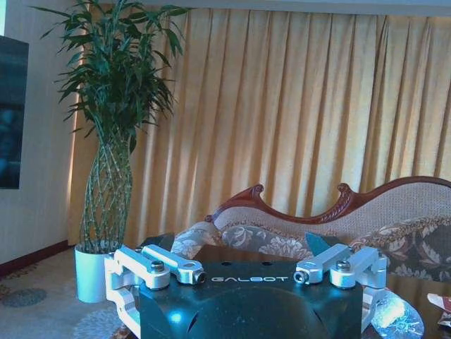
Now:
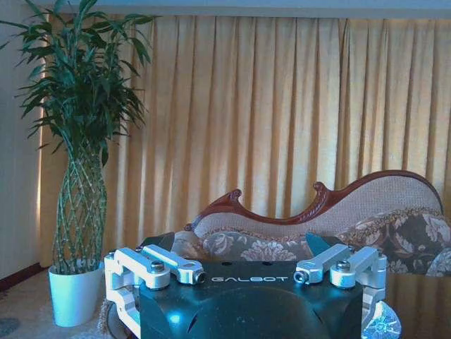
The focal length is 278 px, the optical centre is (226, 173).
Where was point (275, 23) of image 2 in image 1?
[309, 18]
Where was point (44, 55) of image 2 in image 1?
[83, 43]
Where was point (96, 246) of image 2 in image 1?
[120, 229]
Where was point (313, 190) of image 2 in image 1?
[337, 191]
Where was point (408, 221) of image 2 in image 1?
[437, 230]
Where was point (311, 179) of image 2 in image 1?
[336, 179]
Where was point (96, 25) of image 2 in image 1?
[133, 15]
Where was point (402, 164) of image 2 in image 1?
[435, 171]
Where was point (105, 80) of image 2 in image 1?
[138, 70]
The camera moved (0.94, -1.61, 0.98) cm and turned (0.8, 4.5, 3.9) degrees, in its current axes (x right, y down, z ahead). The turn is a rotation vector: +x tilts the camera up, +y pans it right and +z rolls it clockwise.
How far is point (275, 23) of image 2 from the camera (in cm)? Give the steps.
In image 1: (309, 18)
Lens distortion: small
Without the rotation = (309, 18) rotated by (-0.8, -4.5, -3.9) degrees = (275, 21)
Parallax in y = 21 - 23 = -2 px, too small to triangulate
Estimated depth ≈ 237.5 cm
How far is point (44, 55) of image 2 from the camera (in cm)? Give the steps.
In image 1: (83, 43)
Lens distortion: small
Without the rotation = (83, 43) rotated by (-0.8, -4.5, -3.9) degrees = (46, 53)
Parallax in x = 46 - 44 = 2 px, too small to triangulate
Estimated depth ≈ 177.0 cm
